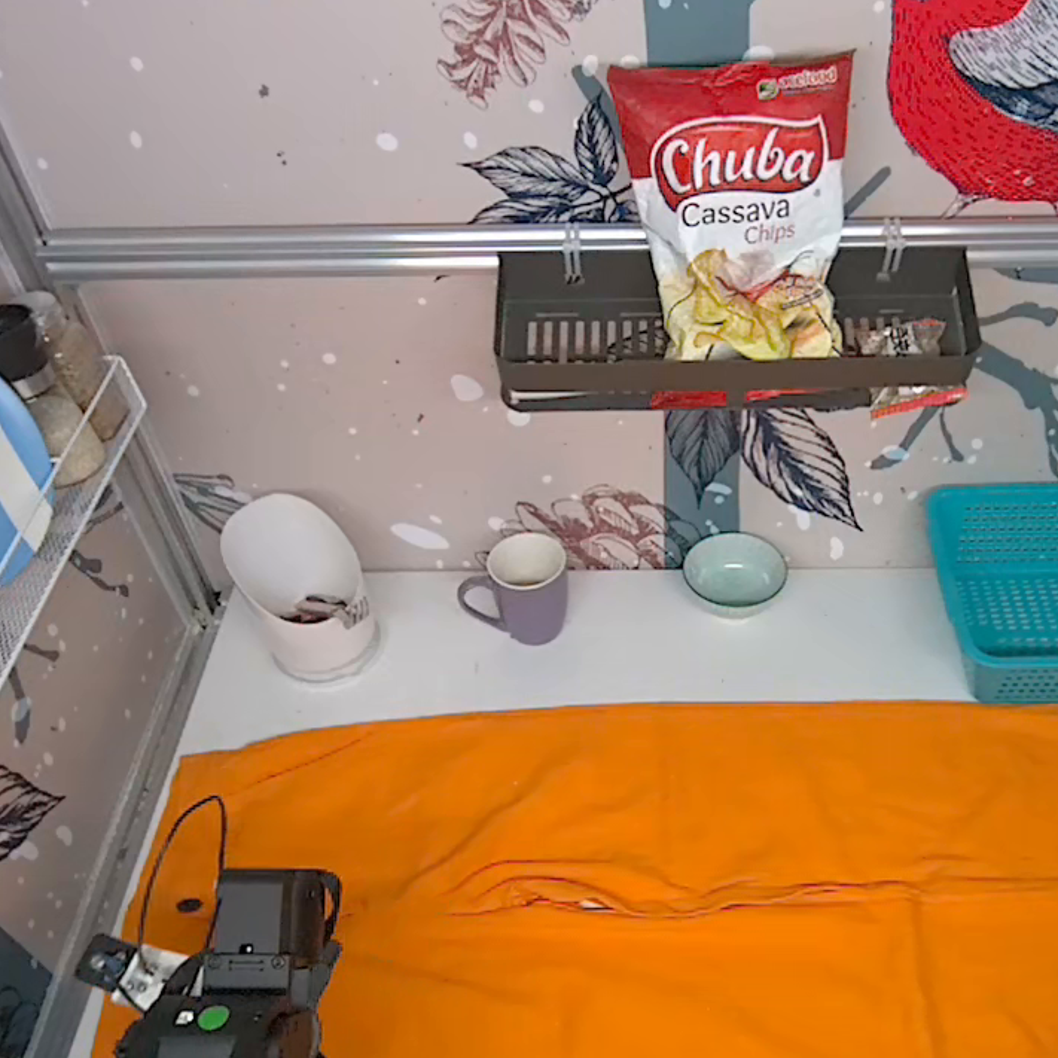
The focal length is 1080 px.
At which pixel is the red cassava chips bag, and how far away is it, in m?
(740, 162), 0.813 m
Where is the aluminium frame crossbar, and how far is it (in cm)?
(54, 253), 94.1 cm
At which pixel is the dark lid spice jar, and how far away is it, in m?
(8, 334), 0.805 m
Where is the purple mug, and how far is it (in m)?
(527, 572), 1.170 m
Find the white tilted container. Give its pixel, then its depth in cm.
(296, 567), 109.9 cm
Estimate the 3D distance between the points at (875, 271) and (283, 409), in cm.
60.6
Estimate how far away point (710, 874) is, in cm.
99.6
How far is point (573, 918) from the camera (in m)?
0.957
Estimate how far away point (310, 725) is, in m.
1.123
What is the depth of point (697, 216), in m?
0.829
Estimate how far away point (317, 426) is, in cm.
112.0
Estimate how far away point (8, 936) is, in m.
0.934
